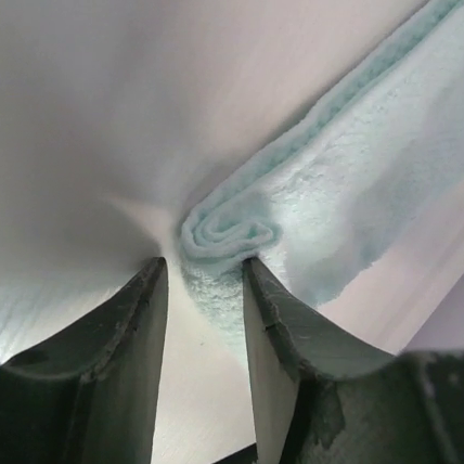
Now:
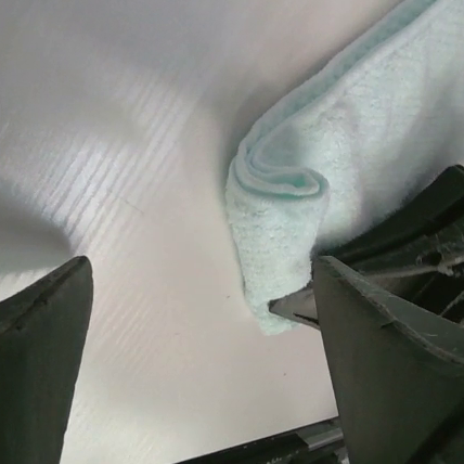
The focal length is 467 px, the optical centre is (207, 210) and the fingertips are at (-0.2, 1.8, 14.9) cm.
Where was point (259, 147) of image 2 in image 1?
[216, 215]
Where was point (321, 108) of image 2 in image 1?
[295, 168]
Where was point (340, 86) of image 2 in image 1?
[322, 139]
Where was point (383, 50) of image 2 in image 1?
[375, 91]
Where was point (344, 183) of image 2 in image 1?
[323, 234]
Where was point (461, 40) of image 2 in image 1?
out of view
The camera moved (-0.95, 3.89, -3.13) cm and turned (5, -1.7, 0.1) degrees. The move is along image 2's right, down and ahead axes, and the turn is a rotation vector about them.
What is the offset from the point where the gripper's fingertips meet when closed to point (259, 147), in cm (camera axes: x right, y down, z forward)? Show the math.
Same point in image 1: (216, 215)
Lens distortion: small
Corrected for the turn = (216, 215) rotated by (-5, 1.7, -0.1) degrees = (230, 256)
Parallax in y = 256 − 147 = 109 px
Pixels from centre = 256 − 210 = 46 px
Depth = (focal length × move down − pixels from centre × move ahead) ÷ parallax = (467 × 3.89 − 46 × (-3.13)) ÷ 109 = (1816.63 − (-143.98)) ÷ 109 = 1960.61 ÷ 109 = 18.0 cm
Right of the camera = (x − centre x) × depth ÷ focal length = (259 − 207) × 18.0 ÷ 467 = 2.0 cm
Down from the camera = (y − centre y) × depth ÷ focal length = (147 − 210) × 18.0 ÷ 467 = -2.4 cm
From the fingertips = (right, down, depth) − fingertips = (2.0, -2.4, 18.0) − (-0.2, 1.8, 14.9) = (2.2, -4.2, 3.1) cm
Would closing now pinch that exact spot? no
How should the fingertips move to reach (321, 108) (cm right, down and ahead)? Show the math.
Same point in image 1: (295, 168)
Lens distortion: small
Corrected for the turn = (295, 168) rotated by (-5, 1.7, -0.1) degrees = (309, 209)
Parallax in y = 209 − 108 = 101 px
Pixels from centre = 209 − 210 = -1 px
Depth = (focal length × move down − pixels from centre × move ahead) ÷ parallax = (467 × 3.89 − (-1) × (-3.13)) ÷ 101 = (1816.63 − 3.13) ÷ 101 = 1813.5 ÷ 101 = 18.0 cm
Right of the camera = (x − centre x) × depth ÷ focal length = (321 − 207) × 18.0 ÷ 467 = 4.4 cm
Down from the camera = (y − centre y) × depth ÷ focal length = (108 − 210) × 18.0 ÷ 467 = -3.9 cm
From the fingertips = (right, down, depth) − fingertips = (4.4, -3.9, 18.0) − (-0.2, 1.8, 14.9) = (4.6, -5.7, 3.1) cm
Would closing now pinch that exact spot? no
